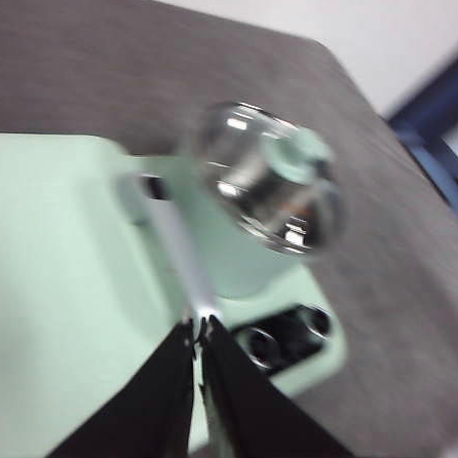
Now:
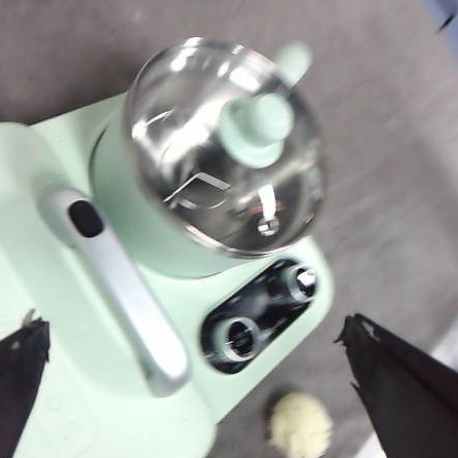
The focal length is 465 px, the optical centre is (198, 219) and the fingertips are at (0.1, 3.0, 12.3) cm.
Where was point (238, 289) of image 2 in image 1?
[263, 318]
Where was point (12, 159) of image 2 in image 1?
[99, 157]
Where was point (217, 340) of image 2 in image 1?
[241, 345]
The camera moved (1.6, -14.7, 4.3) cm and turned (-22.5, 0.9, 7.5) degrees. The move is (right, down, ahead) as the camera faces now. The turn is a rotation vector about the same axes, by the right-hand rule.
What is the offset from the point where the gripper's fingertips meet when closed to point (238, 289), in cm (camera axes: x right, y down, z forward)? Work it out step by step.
In image 1: (263, 318)
Lens distortion: small
With the camera's turn undone = (263, 318) rotated by (22.5, -0.9, -7.5) degrees = (256, 125)
Disparity in y = 125 - 289 = -164 px
Pixels from centre = 125 - 219 = -94 px
Depth = (focal length * move down - pixels from centre * move ahead) / disparity = (465 * (-14.7) - (-94) * 4.3) / (-164) = (-6835.5 - (-404.2)) / (-164) = -6431.3 / (-164) = 39.2 cm
Right of the camera = (x - centre x) * depth / focal length = (238 - 198) * 39.2 / 465 = 3.4 cm
Down from the camera = (y - centre y) * depth / focal length = (289 - 219) * 39.2 / 465 = 5.9 cm
Offset = (right, down, depth) - fingertips = (3.4, 5.9, 39.2) - (0.1, 3.0, 12.3) = (3.3, 2.9, 26.9) cm
Between the fingers? no
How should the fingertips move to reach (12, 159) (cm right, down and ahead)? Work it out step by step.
In image 1: (99, 157)
Lens distortion: small
With the camera's turn undone = (99, 157) rotated by (22.5, -0.9, -7.5) degrees = (55, -33)
Disparity in y = -33 - 159 = -192 px
Pixels from centre = -33 - 219 = -252 px
Depth = (focal length * move down - pixels from centre * move ahead) / disparity = (465 * (-14.7) - (-252) * 4.3) / (-192) = (-6835.5 - (-1083.6)) / (-192) = -5751.9 / (-192) = 30.0 cm
Right of the camera = (x - centre x) * depth / focal length = (12 - 198) * 30.0 / 465 = -12.0 cm
Down from the camera = (y - centre y) * depth / focal length = (159 - 219) * 30.0 / 465 = -3.9 cm
Offset = (right, down, depth) - fingertips = (-12.0, -3.9, 30.0) - (0.1, 3.0, 12.3) = (-12.1, -6.9, 17.7) cm
Between the fingers? no
